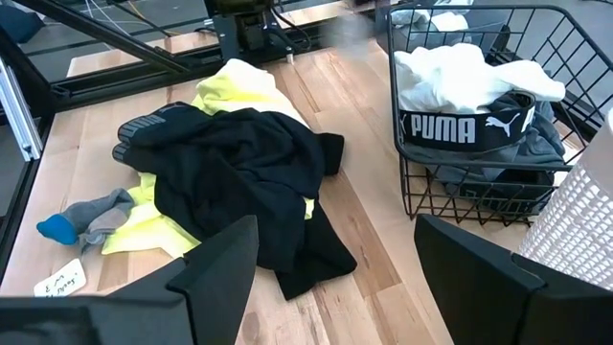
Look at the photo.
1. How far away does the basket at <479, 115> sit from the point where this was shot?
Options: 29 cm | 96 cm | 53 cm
29 cm
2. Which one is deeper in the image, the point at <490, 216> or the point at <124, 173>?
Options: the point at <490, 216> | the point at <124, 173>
the point at <124, 173>
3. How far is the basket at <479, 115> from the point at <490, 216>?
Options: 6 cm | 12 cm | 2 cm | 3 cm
12 cm
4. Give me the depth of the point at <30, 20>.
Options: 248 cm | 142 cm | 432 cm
248 cm
